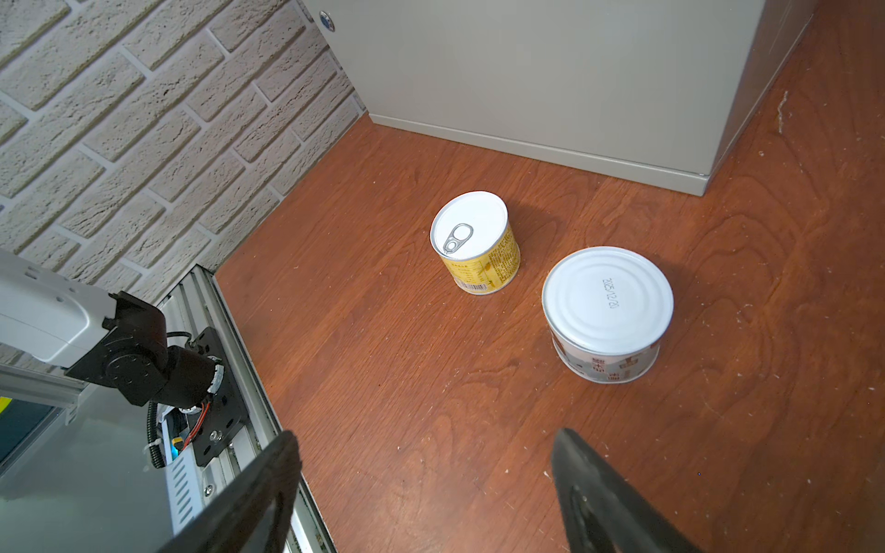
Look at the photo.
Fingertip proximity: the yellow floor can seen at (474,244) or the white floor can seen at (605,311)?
The white floor can

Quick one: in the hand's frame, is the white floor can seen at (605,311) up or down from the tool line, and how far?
Down: 2.6 cm

